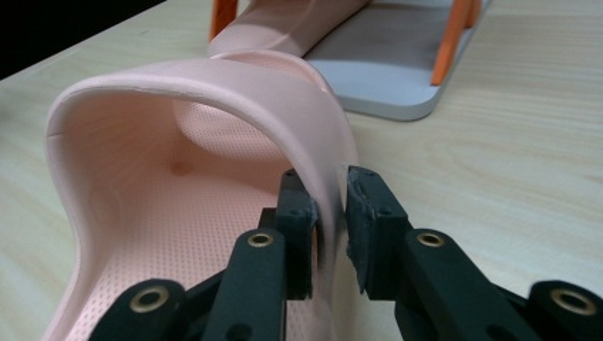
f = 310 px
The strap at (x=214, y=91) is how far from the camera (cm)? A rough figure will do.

8 centimetres

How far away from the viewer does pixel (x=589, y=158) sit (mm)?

170 millimetres

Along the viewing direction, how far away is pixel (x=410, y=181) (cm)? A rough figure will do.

18 centimetres

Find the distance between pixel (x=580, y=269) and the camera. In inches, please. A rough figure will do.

5 inches

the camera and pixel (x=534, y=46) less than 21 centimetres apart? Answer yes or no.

no

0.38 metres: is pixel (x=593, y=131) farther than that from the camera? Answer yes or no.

no

